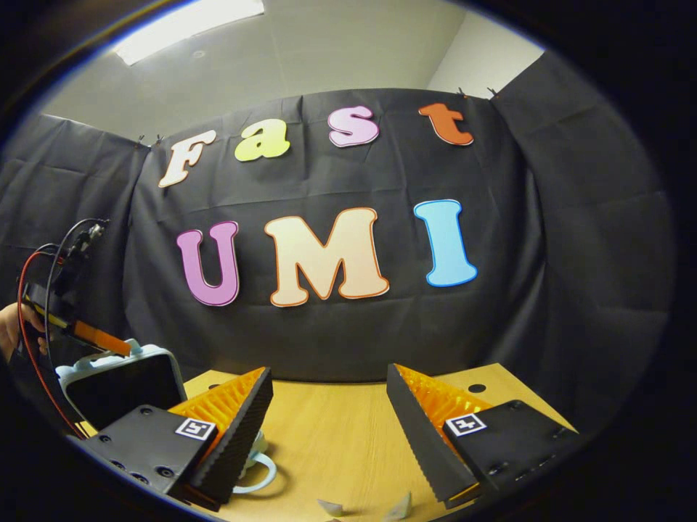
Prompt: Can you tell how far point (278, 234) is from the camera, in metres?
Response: 0.675 m

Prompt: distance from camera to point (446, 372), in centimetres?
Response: 64.5 cm

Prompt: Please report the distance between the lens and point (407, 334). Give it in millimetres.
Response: 649 mm

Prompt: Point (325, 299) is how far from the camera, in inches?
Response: 26.1 in

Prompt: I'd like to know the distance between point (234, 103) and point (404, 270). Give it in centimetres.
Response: 119.1 cm

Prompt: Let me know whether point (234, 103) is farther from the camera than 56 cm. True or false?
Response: True

